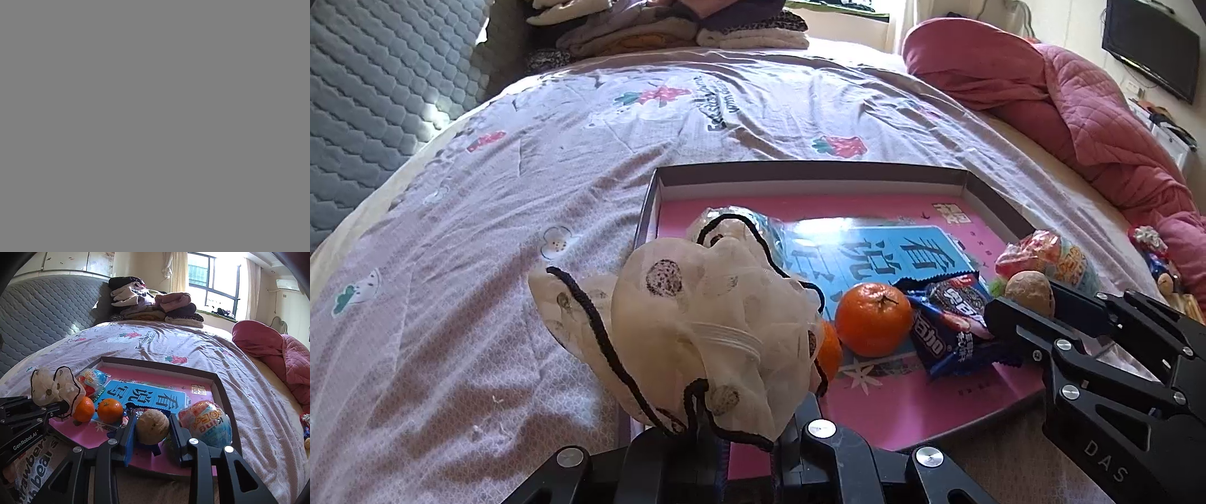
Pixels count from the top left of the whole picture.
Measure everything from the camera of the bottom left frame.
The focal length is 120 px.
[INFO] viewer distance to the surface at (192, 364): 35.9 centimetres
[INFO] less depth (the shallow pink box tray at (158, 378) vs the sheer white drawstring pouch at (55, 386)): the sheer white drawstring pouch
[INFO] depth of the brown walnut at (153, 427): 9.7 centimetres
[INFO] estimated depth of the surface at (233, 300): 229.3 centimetres
